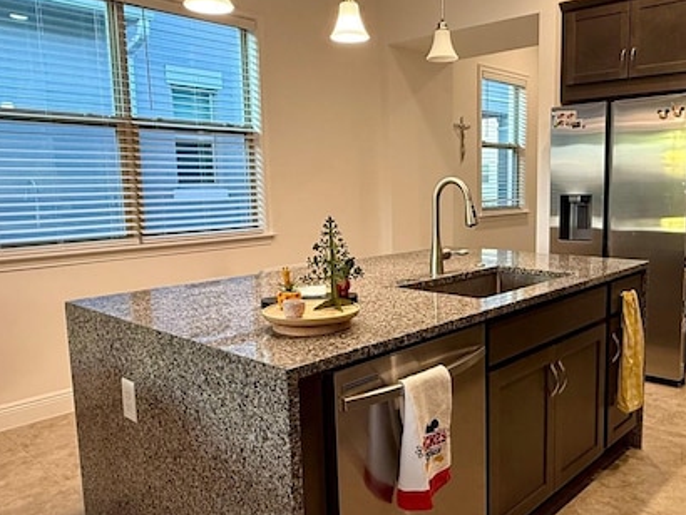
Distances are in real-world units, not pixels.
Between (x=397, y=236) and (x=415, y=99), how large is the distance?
1203 millimetres

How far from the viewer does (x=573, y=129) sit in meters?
3.80

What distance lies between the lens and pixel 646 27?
11.6 feet

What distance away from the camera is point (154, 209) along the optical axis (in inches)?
154

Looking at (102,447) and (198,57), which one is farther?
(198,57)

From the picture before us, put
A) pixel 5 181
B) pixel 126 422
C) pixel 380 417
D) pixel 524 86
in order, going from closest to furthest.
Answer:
pixel 380 417 < pixel 126 422 < pixel 5 181 < pixel 524 86

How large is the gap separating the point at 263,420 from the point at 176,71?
3165 millimetres

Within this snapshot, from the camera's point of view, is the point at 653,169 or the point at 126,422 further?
the point at 653,169

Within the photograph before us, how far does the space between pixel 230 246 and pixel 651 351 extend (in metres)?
2.88

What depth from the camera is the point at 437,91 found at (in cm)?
542

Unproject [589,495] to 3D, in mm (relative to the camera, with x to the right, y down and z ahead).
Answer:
(1012, 980, 2363)

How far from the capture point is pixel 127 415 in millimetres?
1832

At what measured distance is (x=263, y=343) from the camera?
58.1 inches

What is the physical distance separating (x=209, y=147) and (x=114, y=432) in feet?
8.44

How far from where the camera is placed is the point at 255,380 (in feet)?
4.40

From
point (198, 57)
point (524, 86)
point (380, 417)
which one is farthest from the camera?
point (524, 86)

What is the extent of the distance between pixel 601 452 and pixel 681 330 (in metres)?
1.45

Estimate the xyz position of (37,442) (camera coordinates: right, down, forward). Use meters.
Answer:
(-1.54, 0.95, 3.30)

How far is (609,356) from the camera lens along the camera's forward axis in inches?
96.0

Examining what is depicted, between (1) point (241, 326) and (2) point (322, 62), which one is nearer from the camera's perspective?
(1) point (241, 326)

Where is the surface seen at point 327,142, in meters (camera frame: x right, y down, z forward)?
(-0.11, -0.90, 4.80)

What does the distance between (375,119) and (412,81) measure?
1.59 feet

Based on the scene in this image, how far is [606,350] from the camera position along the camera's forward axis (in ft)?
7.93
